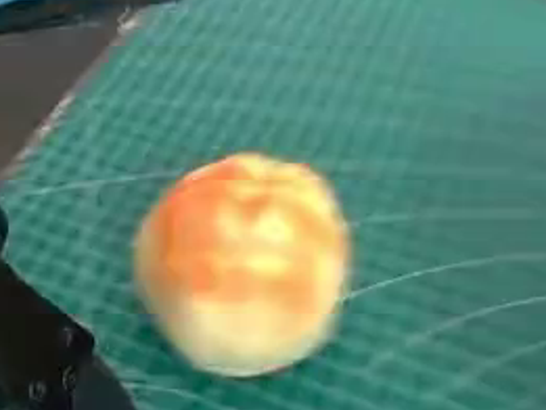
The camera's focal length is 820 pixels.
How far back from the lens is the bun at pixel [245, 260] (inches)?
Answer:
10.4
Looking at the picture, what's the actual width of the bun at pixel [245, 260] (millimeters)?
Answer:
75
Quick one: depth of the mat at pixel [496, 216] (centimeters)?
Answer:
32.1
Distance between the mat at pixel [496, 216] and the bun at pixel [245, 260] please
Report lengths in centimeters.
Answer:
11.6
